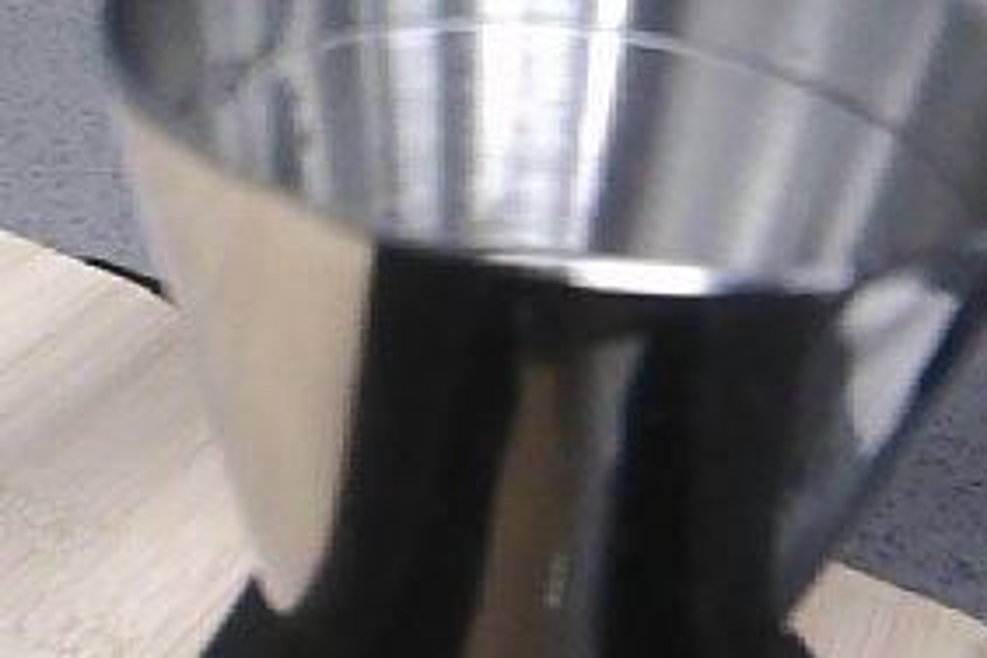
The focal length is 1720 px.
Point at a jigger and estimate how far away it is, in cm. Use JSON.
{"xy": [586, 218], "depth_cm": 10.2}
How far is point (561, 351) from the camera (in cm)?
6.3
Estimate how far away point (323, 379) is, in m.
0.068
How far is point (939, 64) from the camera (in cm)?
9.3
